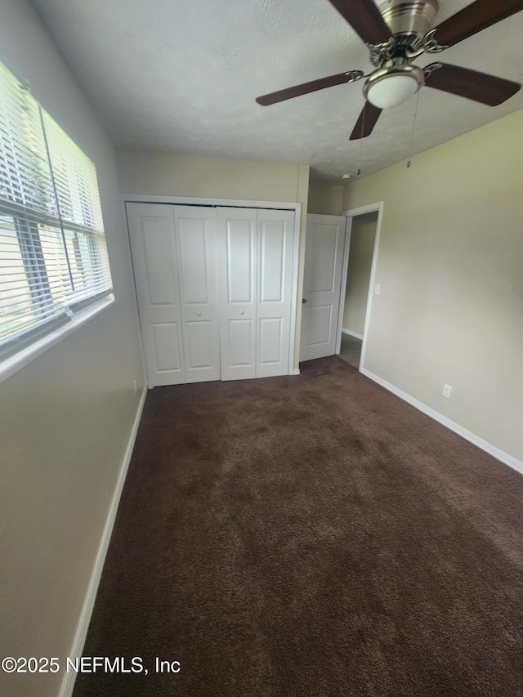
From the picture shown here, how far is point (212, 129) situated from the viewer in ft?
6.99

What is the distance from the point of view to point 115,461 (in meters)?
1.77

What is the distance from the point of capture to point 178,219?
9.25 ft

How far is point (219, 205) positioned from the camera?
288 centimetres

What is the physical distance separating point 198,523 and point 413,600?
1.12 meters

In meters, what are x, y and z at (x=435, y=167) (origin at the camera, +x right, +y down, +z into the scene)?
(1.59, -1.66, 2.47)

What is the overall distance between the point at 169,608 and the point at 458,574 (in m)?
1.39

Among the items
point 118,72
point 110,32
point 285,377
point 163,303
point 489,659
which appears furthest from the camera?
point 285,377

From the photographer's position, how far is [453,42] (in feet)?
3.24

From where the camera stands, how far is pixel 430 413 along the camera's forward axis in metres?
2.70

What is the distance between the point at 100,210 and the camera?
1952 mm

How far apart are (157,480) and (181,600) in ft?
2.60

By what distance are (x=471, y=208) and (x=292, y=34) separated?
1.88 meters

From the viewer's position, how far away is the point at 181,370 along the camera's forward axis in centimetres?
328

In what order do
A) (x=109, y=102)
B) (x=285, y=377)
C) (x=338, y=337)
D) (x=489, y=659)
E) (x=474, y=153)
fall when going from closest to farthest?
(x=489, y=659) → (x=109, y=102) → (x=474, y=153) → (x=285, y=377) → (x=338, y=337)

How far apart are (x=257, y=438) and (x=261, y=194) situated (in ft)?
8.29

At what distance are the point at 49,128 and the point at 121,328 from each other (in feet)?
4.33

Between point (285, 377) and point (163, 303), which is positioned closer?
point (163, 303)

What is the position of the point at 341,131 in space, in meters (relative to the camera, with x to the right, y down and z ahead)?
(0.64, -1.74, 2.16)

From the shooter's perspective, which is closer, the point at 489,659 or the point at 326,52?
the point at 489,659

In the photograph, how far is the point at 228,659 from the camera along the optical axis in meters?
1.04

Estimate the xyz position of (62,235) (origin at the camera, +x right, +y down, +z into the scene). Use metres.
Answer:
(-0.95, -0.54, 1.28)

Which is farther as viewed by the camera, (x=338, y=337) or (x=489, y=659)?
(x=338, y=337)
